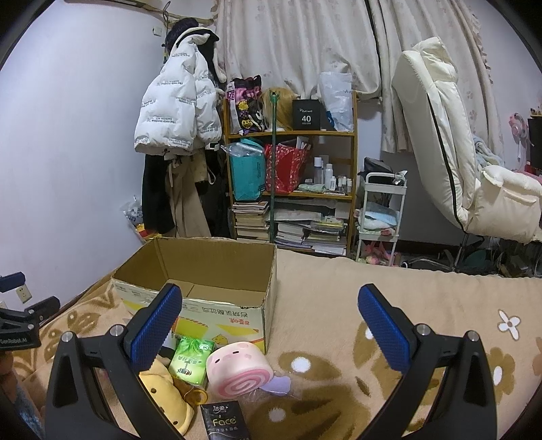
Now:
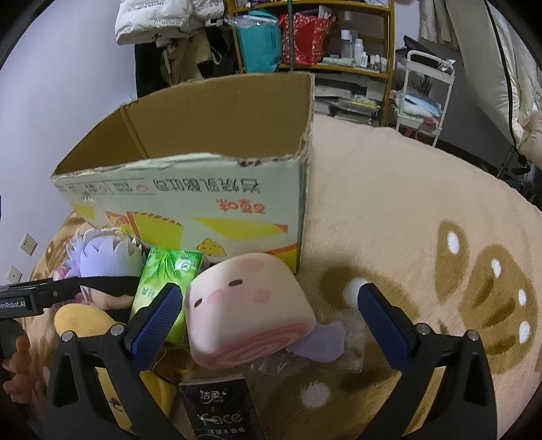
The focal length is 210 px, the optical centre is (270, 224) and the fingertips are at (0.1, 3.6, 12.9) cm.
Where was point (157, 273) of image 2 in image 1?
[188, 349]
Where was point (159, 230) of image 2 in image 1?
[192, 327]
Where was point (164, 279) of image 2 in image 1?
[193, 353]
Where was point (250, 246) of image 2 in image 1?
[242, 338]
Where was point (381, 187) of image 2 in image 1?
[321, 306]
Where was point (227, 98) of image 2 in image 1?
[228, 253]
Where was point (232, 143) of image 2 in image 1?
[227, 280]
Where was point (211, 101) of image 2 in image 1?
[218, 253]
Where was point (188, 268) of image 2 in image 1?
[207, 348]
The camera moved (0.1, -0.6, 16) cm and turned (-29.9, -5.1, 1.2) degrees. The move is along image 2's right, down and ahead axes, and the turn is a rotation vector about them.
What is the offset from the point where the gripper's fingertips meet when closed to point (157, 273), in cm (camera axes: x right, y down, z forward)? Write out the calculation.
In image 1: (188, 349)
Lens distortion: too large to triangulate
Estimated depth ≈ 14.4 cm
Right of the camera ≈ -8.8 cm
Down from the camera ≈ 3.8 cm
From the fingertips = (right, down, depth) − fingertips = (-8.8, 3.8, 14.4) − (0.1, 3.6, 12.9) = (-8.9, 0.2, 1.5) cm
Between the fingers? no
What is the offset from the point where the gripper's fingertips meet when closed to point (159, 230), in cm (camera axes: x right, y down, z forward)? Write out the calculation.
In image 1: (192, 327)
Lens distortion: too large to triangulate
Estimated depth ≈ 14.2 cm
Right of the camera ≈ -8.3 cm
Down from the camera ≈ 0.4 cm
From the fingertips = (right, down, depth) − fingertips = (-8.3, 0.4, 14.2) − (0.1, 3.6, 12.9) = (-8.4, -3.2, 1.3) cm
Between the fingers? no
